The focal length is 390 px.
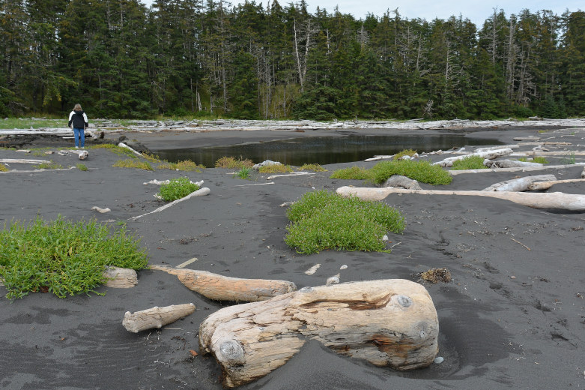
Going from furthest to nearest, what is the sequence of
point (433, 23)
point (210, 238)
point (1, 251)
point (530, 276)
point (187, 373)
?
point (433, 23), point (210, 238), point (530, 276), point (1, 251), point (187, 373)

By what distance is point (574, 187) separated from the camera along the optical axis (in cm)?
988

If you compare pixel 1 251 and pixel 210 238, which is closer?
pixel 1 251

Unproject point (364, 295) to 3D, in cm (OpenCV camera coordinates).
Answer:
(69, 96, 365)

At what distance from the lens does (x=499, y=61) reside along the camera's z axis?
70474 millimetres

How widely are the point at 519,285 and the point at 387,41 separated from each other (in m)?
71.9

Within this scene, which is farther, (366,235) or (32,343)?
(366,235)

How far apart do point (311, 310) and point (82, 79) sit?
57193 mm

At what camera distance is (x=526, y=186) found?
33.3 ft

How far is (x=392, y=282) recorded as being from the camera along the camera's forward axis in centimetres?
384

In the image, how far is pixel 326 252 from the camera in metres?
6.01

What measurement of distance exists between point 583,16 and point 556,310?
98452 millimetres

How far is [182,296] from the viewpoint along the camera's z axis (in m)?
4.81

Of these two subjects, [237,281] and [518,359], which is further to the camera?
[237,281]

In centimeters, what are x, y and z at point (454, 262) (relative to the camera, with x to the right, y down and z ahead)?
(246, 103, 572)

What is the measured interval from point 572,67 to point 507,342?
248ft

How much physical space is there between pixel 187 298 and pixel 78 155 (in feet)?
55.5

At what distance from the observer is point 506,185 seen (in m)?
9.96

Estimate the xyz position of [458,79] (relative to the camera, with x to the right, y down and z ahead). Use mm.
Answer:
(26551, -18454, 61104)

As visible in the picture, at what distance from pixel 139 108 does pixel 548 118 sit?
195 ft

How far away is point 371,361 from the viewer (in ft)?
11.3

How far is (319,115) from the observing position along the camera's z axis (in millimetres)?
57530

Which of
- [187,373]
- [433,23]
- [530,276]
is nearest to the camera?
[187,373]
